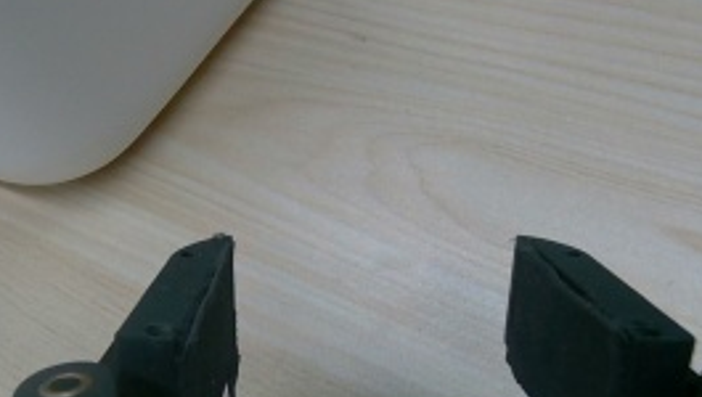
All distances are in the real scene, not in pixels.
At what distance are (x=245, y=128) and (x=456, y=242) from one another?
0.076 m

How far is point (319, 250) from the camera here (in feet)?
0.505

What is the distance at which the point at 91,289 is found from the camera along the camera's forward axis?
0.498 feet

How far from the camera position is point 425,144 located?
17.2cm

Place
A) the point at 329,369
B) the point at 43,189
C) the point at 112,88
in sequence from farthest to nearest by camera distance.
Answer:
the point at 43,189, the point at 112,88, the point at 329,369

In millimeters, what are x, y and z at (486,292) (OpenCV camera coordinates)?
(33, 23, 143)

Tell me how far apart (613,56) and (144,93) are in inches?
5.65

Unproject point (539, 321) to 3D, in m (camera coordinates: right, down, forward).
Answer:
(0.028, 0.018, 0.085)

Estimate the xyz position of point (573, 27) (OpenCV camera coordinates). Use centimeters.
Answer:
(7.3, -5.6, 19.7)

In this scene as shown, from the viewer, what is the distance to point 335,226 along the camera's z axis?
0.158 m

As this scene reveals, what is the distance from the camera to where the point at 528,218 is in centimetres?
15.4

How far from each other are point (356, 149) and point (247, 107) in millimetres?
41

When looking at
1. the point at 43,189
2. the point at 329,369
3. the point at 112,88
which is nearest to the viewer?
the point at 329,369

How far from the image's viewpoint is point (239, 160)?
0.175 meters

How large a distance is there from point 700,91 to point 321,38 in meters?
0.119

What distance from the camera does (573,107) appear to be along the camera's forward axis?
17.6cm

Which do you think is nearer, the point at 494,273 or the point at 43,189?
the point at 494,273

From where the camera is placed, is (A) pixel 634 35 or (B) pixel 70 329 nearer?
(B) pixel 70 329

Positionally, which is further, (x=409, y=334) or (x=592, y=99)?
(x=592, y=99)

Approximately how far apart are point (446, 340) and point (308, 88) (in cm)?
9.5

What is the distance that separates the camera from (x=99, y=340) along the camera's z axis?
0.468 ft

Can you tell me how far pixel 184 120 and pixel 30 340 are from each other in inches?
3.19

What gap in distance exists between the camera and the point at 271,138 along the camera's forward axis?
17.9 centimetres
